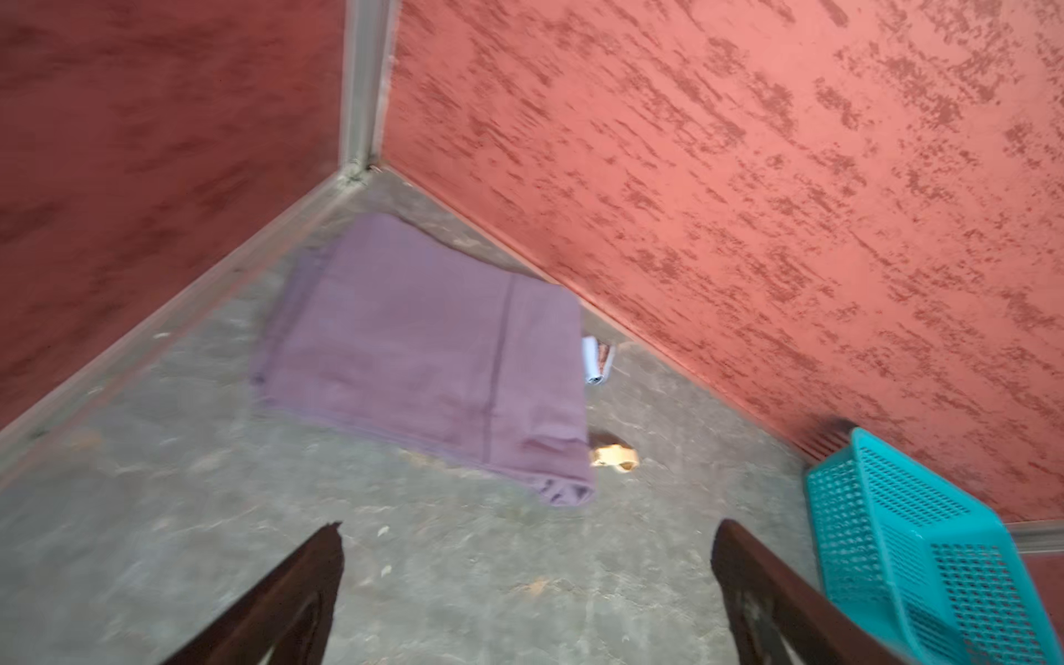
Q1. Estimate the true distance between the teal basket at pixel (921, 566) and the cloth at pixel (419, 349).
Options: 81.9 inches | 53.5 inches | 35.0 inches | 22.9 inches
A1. 35.0 inches

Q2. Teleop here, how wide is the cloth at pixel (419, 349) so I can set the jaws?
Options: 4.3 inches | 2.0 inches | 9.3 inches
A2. 9.3 inches

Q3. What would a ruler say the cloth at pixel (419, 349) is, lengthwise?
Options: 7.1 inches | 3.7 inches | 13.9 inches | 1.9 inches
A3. 13.9 inches

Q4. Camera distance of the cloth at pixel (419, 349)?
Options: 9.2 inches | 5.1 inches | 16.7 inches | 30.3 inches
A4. 16.7 inches

